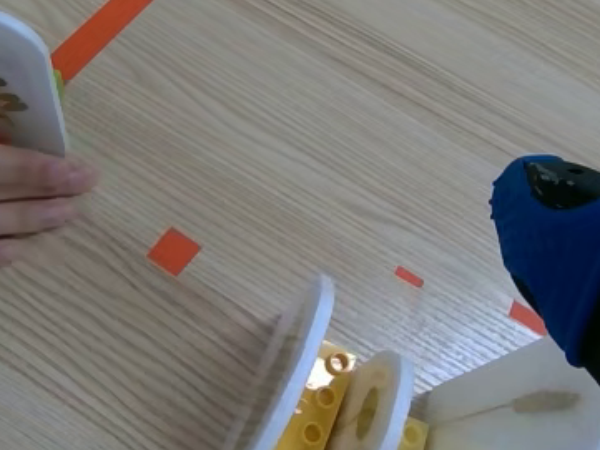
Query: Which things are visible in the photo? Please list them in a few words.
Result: Hand, white panels, toy bricks, tape pieces, blue-and-black gripper finger, tabletop
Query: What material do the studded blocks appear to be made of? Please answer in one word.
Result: Plastic
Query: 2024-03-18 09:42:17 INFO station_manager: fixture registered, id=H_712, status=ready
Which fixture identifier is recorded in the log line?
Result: The fixture identifier recorded in the log line is H_712.
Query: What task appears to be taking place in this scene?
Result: Someone appears to be arranging white panels and toy bricks on a table.
Query: Which of these is closer to the viewer: point (369, 382) or point (208, 17)?
Result: point (369, 382)
Query: nearer the camera? point (180, 20) or the yellow toy bricks seen at (311, 434)
Result: yellow toy bricks seen at (311, 434)
Query: Need depth of point (225, 264) from the camera. Give it in m. Digits only.
Result: 0.331
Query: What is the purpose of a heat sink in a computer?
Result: A heat sink draws heat away from components such as the processor so that they do not overheat.
Query: Could you estimate how far point (388, 304) is from the camera (m)? Digits only.
Result: 0.340
